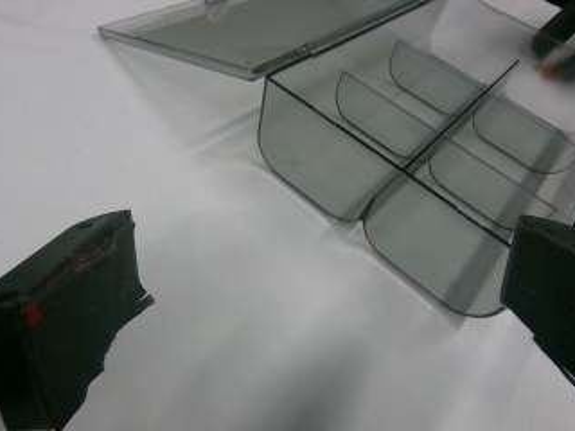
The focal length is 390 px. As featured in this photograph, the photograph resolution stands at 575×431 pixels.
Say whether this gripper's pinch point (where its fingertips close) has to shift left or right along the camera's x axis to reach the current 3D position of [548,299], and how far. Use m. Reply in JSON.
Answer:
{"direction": "right", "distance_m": 0.045}

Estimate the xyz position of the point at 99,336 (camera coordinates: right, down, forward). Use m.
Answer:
(-0.036, 0.023, 0.074)

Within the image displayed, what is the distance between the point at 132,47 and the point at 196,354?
0.180 m

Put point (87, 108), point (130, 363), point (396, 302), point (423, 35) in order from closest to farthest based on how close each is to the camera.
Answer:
1. point (130, 363)
2. point (396, 302)
3. point (87, 108)
4. point (423, 35)

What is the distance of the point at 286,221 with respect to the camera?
0.543ft

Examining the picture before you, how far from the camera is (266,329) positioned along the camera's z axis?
5.34 inches

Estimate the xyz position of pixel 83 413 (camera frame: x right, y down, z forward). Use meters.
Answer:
(-0.059, 0.057, 0.110)

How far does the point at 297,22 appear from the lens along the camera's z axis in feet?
0.901

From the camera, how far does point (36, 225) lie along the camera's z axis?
14.2 centimetres

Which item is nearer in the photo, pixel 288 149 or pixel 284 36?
pixel 288 149

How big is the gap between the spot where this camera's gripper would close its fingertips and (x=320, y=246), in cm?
4.9

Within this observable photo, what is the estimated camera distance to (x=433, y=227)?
0.136 m

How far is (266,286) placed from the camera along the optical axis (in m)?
0.146

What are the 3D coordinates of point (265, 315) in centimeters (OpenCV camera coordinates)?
(-0.8, 3.5, 13.9)

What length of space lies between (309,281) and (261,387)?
4.3 cm

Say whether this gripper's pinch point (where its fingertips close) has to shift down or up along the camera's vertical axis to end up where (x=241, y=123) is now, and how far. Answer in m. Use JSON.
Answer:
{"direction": "up", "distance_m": 0.054}

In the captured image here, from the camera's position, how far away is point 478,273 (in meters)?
0.134

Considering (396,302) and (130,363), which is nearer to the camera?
(130,363)

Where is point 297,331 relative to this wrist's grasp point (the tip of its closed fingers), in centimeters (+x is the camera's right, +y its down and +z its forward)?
(-0.6, 3.5, 2.5)

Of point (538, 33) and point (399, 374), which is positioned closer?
point (399, 374)

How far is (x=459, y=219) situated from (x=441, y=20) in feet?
0.633

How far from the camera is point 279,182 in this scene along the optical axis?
179mm

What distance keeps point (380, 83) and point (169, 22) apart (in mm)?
138

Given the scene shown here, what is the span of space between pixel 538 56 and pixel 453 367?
203 millimetres

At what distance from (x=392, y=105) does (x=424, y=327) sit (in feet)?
0.446

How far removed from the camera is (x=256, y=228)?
0.526 feet

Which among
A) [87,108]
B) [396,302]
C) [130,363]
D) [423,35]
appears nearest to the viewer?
[130,363]
